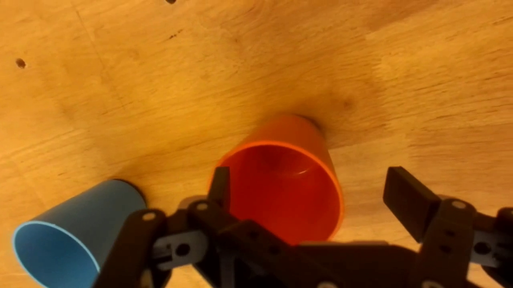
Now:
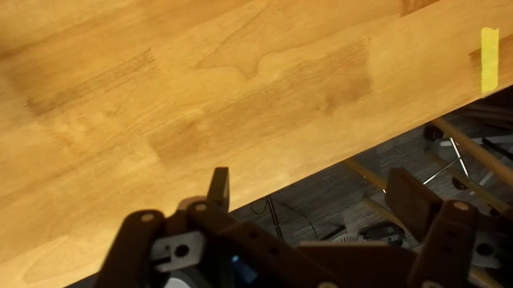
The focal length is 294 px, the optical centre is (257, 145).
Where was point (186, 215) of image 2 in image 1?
on the gripper
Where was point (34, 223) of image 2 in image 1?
out of view
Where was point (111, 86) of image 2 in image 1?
hidden
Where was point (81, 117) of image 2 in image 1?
hidden
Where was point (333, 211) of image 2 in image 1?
out of view
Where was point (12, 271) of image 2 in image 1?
out of view
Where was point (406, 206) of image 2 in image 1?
on the gripper
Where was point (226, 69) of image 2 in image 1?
hidden
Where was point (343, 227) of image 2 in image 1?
out of view
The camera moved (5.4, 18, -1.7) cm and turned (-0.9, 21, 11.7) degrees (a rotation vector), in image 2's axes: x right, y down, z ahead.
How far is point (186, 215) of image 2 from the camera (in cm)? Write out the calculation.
Match in image 1: it moves with the camera, so can't triangulate
Estimated depth ≈ 11.0 cm
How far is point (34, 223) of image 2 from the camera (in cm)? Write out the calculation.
Match in image 1: out of view, so can't triangulate
Estimated depth ≈ 34.4 cm
